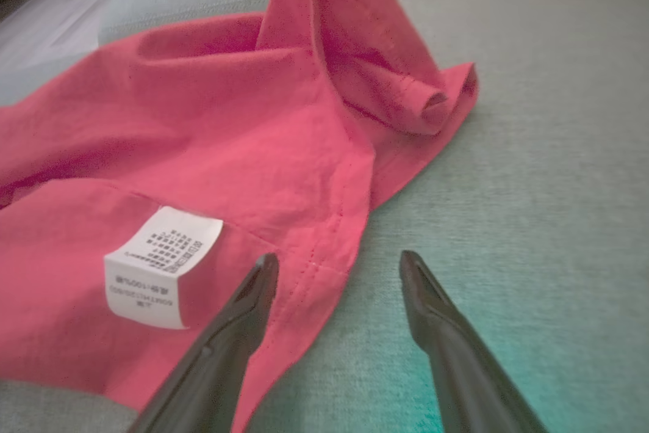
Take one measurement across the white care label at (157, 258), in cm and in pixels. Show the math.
Actual size: about 4.4 cm
Edge pixels: (134, 321), (176, 209)
Size in the image = sqrt((176 - 134)^2 + (321 - 209)^2) = 120 px
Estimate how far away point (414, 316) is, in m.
0.086
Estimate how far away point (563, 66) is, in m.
0.177
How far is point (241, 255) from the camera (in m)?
0.118
